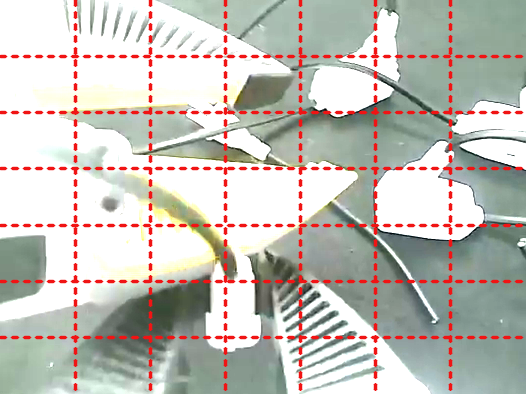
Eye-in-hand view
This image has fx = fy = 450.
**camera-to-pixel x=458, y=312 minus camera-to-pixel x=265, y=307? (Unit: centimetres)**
11 centimetres behind.

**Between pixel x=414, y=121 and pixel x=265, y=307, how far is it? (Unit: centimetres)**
About 22 centimetres.

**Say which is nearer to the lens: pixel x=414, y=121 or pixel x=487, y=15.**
Pixel x=414, y=121 is closer to the camera.

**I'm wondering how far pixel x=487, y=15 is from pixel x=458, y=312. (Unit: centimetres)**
26 centimetres

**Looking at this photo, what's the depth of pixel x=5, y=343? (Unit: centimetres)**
20 centimetres from the camera.

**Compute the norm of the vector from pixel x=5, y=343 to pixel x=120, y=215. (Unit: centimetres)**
Just about 16 centimetres.

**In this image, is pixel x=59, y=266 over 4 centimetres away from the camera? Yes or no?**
Yes.

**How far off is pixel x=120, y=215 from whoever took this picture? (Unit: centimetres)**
The depth is 8 centimetres.

